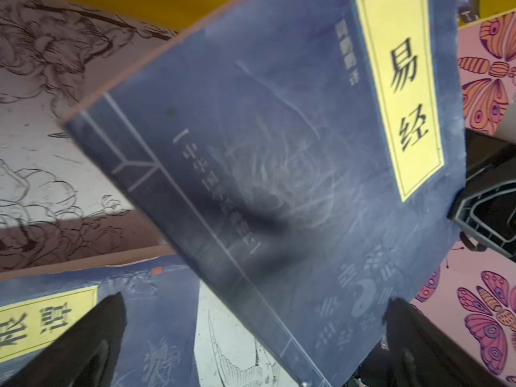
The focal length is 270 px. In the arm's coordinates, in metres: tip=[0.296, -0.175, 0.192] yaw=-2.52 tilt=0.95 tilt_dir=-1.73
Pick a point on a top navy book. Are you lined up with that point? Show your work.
Top navy book: pixel (280, 134)
Where the gripper would land if lowered vertically: (243, 312)
Gap right in the picture ≈ -0.006 m, ignoring height (the point only appears right of the landing spot because of the viewpoint)
Gap up in the picture ≈ 0.056 m
Picture right, in the arm's axes = (cos(yaw), sin(yaw)) = (cos(-2.52), sin(-2.52)) = (-0.813, -0.582)
Picture up, in the arm's axes = (-sin(yaw), cos(yaw)) = (0.582, -0.813)
Move = gap right × picture right + gap up × picture up = -0.006 × (-0.813, -0.582) + 0.056 × (0.582, -0.813) = (0.037, -0.042) m
Target = tip + move = (0.296, -0.175) + (0.037, -0.042) = (0.333, -0.217) m
Distance to move = √(0.037² + (-0.042)²) = 0.056 m
Lined up (within 0.02 m)? 0.056 ≥ 0.02, so no
